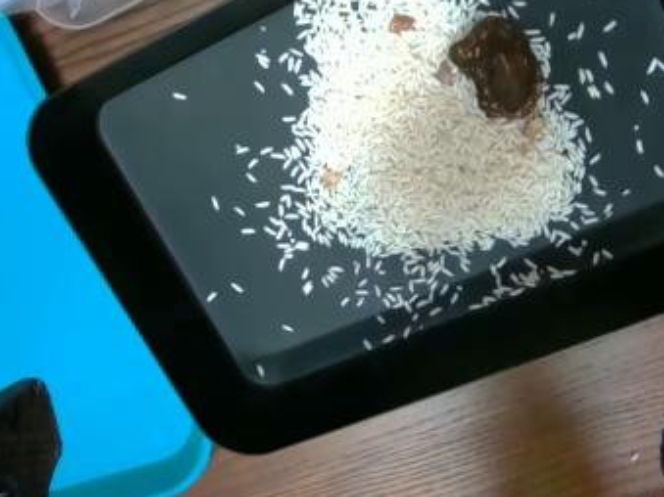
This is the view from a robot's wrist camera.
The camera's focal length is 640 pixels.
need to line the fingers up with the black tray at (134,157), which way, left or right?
left
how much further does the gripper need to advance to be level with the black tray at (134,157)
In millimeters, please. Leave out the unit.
204
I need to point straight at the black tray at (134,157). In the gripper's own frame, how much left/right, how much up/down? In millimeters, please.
106 left, 42 down
